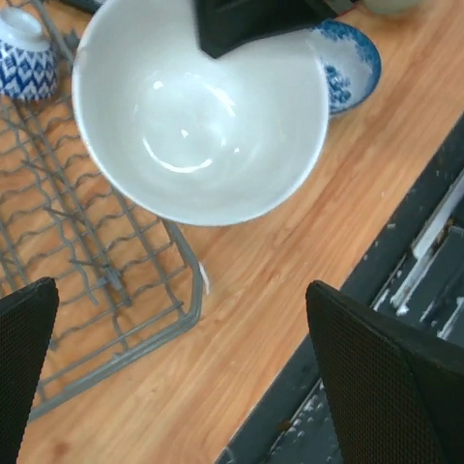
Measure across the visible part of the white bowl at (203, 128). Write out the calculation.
True size ≈ 11.3 cm
Opposite edges: (73, 81), (321, 147)
Size in pixels = sqrt((321 - 73)^2 + (147 - 81)^2) = 257 px
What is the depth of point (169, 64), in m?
0.225
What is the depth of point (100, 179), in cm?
46.6
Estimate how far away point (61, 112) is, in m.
0.501
